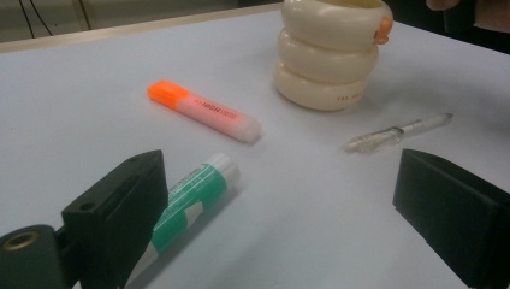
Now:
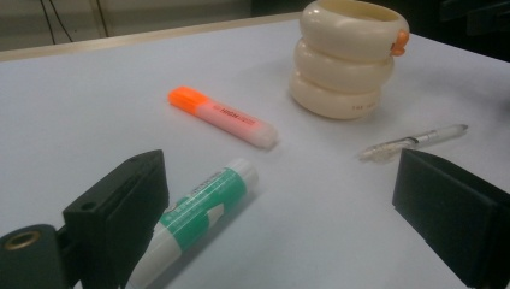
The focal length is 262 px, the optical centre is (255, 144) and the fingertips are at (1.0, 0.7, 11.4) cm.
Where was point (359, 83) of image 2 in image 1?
[343, 73]
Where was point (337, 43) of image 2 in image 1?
[320, 32]
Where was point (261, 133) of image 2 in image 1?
[244, 126]
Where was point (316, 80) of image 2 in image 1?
[301, 70]
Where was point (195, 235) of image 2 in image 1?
[172, 235]
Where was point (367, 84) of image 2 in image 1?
[352, 74]
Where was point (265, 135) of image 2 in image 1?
[247, 129]
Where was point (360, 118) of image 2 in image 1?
[345, 109]
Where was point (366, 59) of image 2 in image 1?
[349, 48]
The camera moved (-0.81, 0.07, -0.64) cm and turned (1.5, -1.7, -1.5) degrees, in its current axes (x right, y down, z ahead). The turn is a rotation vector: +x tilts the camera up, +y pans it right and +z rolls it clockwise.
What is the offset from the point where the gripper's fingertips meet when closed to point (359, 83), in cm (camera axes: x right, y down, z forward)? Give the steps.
In image 1: (343, 73)
Lens distortion: small
With the camera's turn undone = (343, 73) rotated by (-1.5, 1.7, 1.5) degrees = (353, 82)
Disparity in x = 353 - 359 = -6 px, too small to triangulate
Depth ≈ 24.4 cm
Right of the camera = (x - centre x) * depth / focal length = (359 - 255) * 24.4 / 262 = 9.7 cm
Down from the camera = (y - centre y) * depth / focal length = (83 - 144) * 24.4 / 262 = -5.7 cm
Offset = (right, down, depth) - fingertips = (9.7, -5.7, 24.4) - (1.0, 0.7, 11.4) = (8.7, -6.4, 13.0) cm
Between the fingers? no
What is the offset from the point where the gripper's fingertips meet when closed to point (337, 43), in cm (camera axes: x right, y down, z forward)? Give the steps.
In image 1: (320, 32)
Lens distortion: small
With the camera's turn undone = (320, 32) rotated by (-1.5, 1.7, 1.5) degrees = (330, 41)
Disparity in x = 330 - 337 = -7 px, too small to triangulate
Depth ≈ 22.7 cm
Right of the camera = (x - centre x) * depth / focal length = (337 - 255) * 22.7 / 262 = 7.1 cm
Down from the camera = (y - centre y) * depth / focal length = (43 - 144) * 22.7 / 262 = -8.8 cm
Offset = (right, down, depth) - fingertips = (7.1, -8.8, 22.7) - (1.0, 0.7, 11.4) = (6.1, -9.5, 11.3) cm
Between the fingers? no
